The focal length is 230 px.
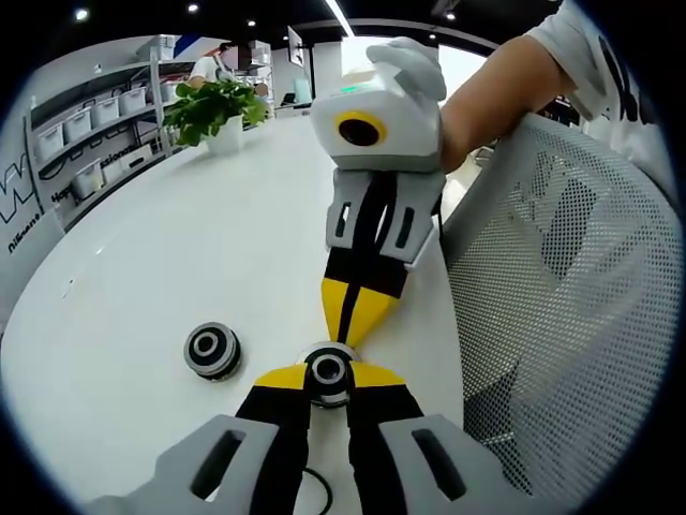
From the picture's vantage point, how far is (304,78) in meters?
1.548

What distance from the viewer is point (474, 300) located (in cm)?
18.8

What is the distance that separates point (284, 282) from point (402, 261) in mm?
111

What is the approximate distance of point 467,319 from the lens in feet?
0.601

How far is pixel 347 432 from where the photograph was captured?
106mm

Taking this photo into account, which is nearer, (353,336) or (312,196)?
(353,336)

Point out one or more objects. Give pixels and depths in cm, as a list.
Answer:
- small silver metal wheel (328, 368): 12.7 cm

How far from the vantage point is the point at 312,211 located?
0.967ft

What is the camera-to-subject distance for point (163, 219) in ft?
1.036

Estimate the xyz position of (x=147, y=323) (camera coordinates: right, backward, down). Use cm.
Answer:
(-18.6, -15.7, 6.1)

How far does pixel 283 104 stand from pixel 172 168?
1439 millimetres

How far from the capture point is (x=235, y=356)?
0.132 metres

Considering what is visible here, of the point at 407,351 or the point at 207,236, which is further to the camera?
the point at 207,236

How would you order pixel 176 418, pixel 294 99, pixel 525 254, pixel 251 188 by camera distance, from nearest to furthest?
pixel 176 418, pixel 525 254, pixel 251 188, pixel 294 99

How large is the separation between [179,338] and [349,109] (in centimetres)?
20.4

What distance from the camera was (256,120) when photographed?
1.904 ft

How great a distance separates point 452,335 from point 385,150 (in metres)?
0.140

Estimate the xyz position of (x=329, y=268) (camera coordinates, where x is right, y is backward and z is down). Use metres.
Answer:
(-0.006, -0.154, 0.006)
